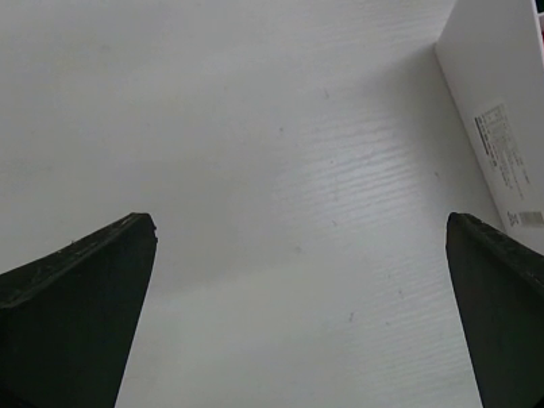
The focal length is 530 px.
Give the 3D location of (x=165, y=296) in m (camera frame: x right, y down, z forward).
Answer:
(-0.056, 0.049, 0.290)

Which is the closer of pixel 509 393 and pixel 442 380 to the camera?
pixel 509 393

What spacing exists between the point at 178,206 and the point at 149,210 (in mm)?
16

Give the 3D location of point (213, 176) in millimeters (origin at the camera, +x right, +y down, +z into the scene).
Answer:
(-32, -16, 300)

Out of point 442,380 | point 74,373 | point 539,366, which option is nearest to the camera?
point 539,366

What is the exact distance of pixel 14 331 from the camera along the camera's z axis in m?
0.087

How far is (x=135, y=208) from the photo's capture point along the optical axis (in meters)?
0.298

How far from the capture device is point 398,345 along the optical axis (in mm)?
281

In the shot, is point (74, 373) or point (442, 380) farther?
point (442, 380)

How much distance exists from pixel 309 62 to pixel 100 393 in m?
0.233

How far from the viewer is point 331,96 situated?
0.305 m

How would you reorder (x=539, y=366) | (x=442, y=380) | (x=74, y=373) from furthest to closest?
(x=442, y=380) → (x=74, y=373) → (x=539, y=366)

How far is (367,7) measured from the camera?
0.313m

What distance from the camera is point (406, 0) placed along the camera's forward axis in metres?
0.313

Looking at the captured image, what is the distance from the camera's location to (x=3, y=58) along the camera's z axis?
0.315m

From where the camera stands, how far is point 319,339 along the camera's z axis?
0.284 metres

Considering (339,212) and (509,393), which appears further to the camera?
(339,212)

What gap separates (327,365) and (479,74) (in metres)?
0.169

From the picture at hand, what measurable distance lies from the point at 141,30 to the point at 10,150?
0.101 meters

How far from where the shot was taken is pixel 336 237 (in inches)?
11.48

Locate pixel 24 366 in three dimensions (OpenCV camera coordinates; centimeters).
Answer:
(-4.0, 2.6, 9.1)

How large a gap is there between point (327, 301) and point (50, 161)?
172mm

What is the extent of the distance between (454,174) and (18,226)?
24.3 cm
